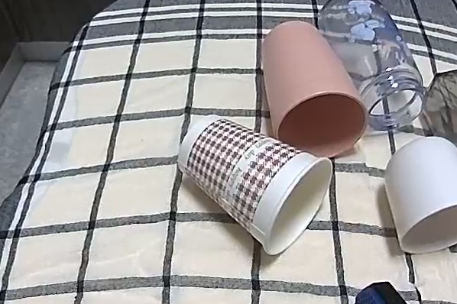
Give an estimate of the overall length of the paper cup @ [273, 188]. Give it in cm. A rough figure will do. 11 centimeters.
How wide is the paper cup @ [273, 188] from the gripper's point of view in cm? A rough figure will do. 6 centimeters.
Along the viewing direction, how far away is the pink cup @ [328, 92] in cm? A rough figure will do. 32 centimeters.
